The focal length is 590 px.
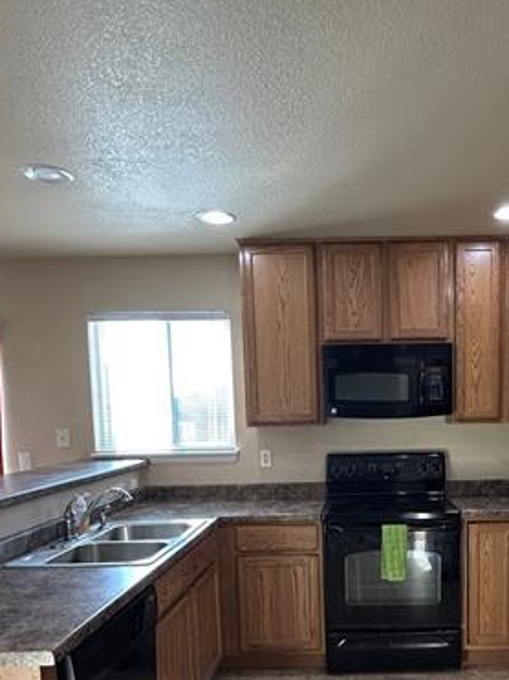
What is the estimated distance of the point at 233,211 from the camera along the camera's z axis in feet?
10.3

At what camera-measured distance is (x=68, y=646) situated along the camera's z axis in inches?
56.6

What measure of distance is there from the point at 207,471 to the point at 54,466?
90cm

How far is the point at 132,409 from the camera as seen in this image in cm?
402

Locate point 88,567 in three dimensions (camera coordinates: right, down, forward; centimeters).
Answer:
(-59, 83, 213)

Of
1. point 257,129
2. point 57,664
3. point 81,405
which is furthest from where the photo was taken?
point 81,405

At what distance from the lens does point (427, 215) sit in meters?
3.07

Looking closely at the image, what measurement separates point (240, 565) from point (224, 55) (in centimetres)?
235

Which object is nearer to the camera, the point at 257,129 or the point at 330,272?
the point at 257,129

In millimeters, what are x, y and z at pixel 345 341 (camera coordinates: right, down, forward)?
(533, 32, 3401)

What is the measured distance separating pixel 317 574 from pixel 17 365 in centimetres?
240

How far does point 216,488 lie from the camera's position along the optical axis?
12.3 ft

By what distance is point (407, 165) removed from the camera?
2.50 m

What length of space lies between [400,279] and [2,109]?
2019mm

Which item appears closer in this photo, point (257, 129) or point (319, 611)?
point (257, 129)

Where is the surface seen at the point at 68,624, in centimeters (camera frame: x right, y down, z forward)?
(-49, 76, 154)

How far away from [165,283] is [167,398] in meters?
0.72

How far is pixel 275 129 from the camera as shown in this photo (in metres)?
2.26

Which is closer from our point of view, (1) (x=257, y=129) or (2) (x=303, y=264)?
(1) (x=257, y=129)

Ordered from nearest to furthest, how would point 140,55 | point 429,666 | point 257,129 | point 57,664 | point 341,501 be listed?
point 57,664 < point 140,55 < point 257,129 < point 429,666 < point 341,501

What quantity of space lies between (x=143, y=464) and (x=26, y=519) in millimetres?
1231

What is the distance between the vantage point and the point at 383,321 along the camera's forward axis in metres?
3.39

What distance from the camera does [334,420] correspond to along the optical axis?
138 inches
